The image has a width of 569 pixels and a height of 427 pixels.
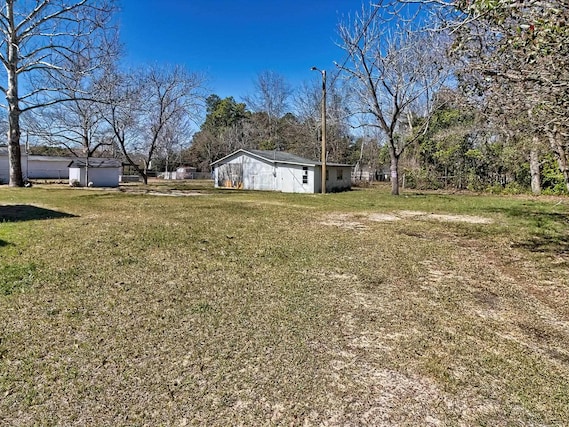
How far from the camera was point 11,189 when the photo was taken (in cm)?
1867

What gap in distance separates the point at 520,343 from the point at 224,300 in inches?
113

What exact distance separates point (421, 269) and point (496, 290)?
3.43ft

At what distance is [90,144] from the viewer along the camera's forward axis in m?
30.2

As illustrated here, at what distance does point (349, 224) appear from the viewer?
939 centimetres

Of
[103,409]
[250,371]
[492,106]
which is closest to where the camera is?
[103,409]

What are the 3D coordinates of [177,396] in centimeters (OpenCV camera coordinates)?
(-69, 118, 230)

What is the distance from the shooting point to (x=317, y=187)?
22917 millimetres

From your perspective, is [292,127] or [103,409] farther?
[292,127]

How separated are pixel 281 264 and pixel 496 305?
2.84 metres

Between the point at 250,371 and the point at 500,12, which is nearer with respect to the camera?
the point at 250,371

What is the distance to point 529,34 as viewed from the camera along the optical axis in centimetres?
324

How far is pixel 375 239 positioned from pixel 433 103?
15.1 metres

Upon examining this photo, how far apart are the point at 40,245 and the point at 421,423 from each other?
6185 millimetres

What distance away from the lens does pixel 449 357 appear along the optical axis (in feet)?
9.28

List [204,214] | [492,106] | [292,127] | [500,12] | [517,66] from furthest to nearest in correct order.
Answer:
[292,127] > [204,214] > [492,106] > [517,66] > [500,12]

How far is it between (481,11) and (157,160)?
1921 inches

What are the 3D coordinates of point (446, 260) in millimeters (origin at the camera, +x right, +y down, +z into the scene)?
(2679, 777, 5868)

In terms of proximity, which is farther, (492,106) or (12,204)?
(12,204)

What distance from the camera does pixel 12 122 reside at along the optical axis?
1889 centimetres

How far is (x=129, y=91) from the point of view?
20.5 meters

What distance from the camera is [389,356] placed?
9.35 feet

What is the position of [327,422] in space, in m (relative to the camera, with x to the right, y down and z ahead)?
(0.25, 1.23, 2.10)
